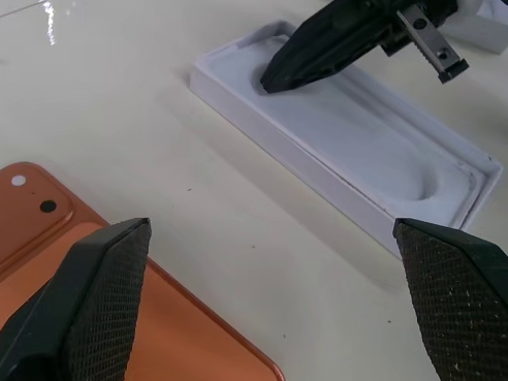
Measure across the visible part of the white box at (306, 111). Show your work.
True size ≈ 18.2 cm
Edge pixels: (216, 50), (469, 223)
Size in the image = √((469 - 216)² + (223 - 50)²) = 306 px
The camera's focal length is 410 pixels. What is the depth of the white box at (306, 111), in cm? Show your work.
Distance = focal length · true size / size in the image = 410 · 18.2 / 306 = 24.4 cm
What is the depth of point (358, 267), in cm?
20.3
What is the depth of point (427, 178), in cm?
24.7
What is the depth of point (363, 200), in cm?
21.3
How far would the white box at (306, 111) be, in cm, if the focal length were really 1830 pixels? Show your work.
Distance = focal length · true size / size in the image = 1830 · 18.2 / 306 = 108.8 cm
